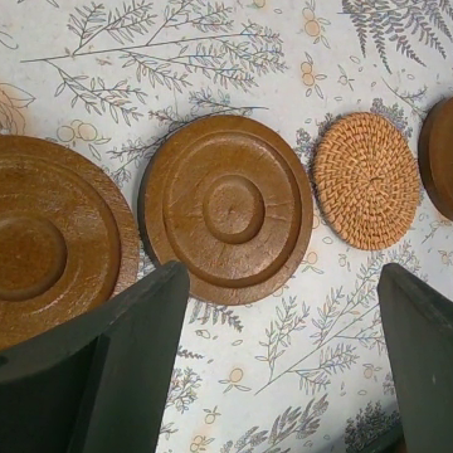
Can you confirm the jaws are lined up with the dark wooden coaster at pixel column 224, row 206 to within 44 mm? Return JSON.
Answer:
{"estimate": false}
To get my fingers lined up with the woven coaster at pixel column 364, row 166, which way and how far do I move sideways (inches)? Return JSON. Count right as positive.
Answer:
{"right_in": 2.1}
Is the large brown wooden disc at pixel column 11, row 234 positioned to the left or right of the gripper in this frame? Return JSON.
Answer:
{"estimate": "left"}
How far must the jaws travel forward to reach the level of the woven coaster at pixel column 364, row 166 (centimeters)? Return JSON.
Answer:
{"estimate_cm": 16.5}
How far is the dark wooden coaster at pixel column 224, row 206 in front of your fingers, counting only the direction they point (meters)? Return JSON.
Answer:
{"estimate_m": 0.102}
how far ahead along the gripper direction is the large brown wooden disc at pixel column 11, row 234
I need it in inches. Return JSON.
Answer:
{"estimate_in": 2.0}
